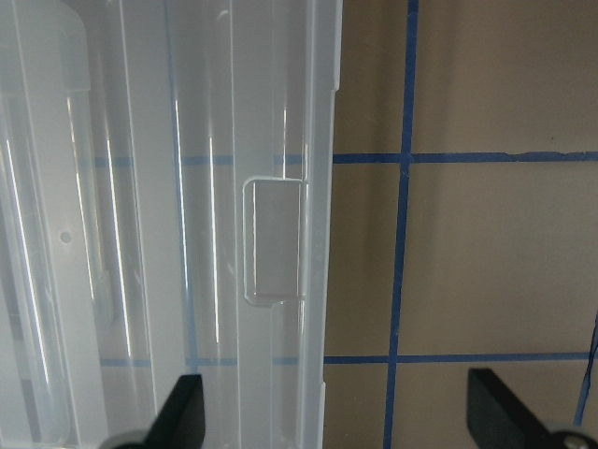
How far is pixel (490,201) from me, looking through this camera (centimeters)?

About 46.2 centimeters.

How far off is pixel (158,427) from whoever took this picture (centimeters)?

About 11.3 centimeters.

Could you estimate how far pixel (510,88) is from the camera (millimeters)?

About 430 millimeters.

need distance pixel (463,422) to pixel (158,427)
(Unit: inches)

About 20.9 inches.

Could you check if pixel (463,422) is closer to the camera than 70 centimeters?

Yes.

